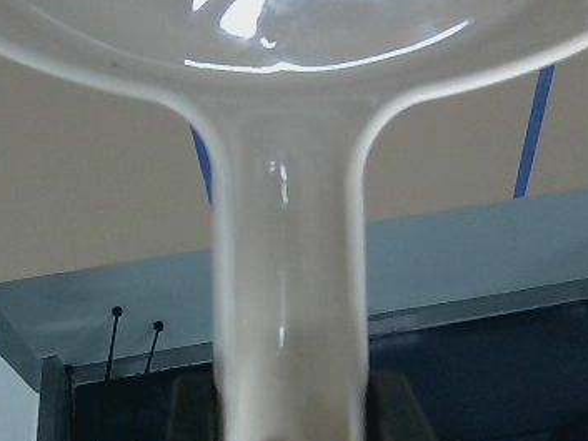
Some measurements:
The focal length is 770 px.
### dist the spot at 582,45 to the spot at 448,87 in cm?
2.5 centimeters

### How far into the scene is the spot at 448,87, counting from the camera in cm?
15.3 centimeters

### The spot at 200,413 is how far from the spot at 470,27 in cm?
11.6 centimeters

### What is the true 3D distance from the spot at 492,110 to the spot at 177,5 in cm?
41.5 centimeters

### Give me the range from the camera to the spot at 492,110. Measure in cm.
57.0 centimeters

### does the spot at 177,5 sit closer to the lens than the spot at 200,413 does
No

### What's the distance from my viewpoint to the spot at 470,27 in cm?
19.1 centimeters

